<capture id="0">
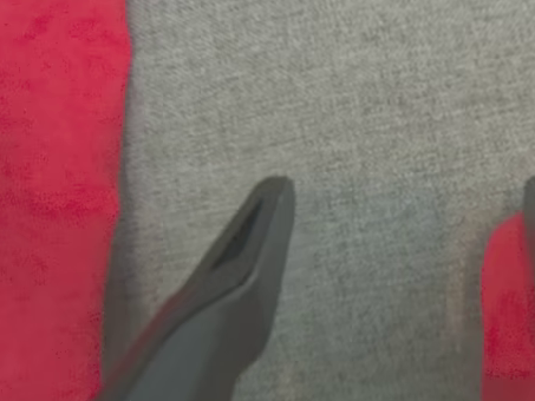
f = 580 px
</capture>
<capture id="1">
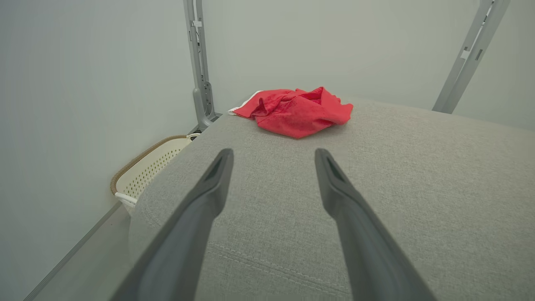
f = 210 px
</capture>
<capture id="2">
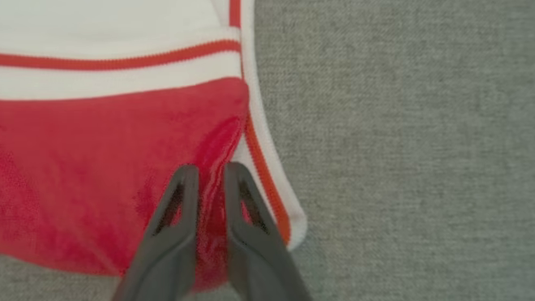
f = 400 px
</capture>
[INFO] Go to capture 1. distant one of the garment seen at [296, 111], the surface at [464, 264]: The garment seen at [296, 111].
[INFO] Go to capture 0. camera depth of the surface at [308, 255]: 12.3 cm.
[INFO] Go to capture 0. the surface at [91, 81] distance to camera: 12.7 cm.
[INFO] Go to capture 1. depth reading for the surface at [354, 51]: 75.0 cm.
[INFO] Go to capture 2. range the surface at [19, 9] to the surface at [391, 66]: 12.1 cm.
